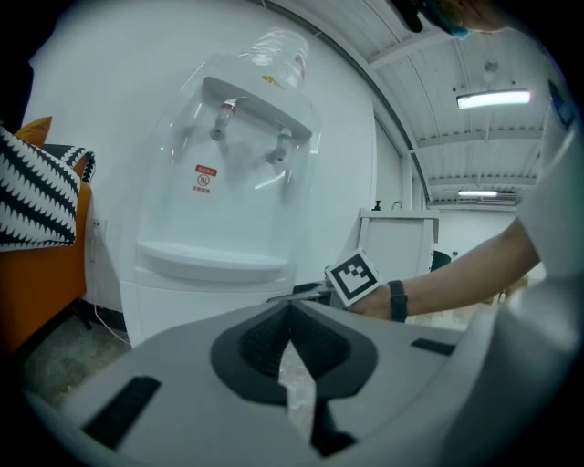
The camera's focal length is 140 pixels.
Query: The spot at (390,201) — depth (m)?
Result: 1.679 m
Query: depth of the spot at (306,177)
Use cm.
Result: 27.6 cm
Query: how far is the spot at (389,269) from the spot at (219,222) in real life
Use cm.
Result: 94.5 cm
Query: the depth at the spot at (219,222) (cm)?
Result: 21.3 cm
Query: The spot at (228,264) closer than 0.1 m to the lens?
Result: no
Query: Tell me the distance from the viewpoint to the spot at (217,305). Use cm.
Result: 19.3 cm
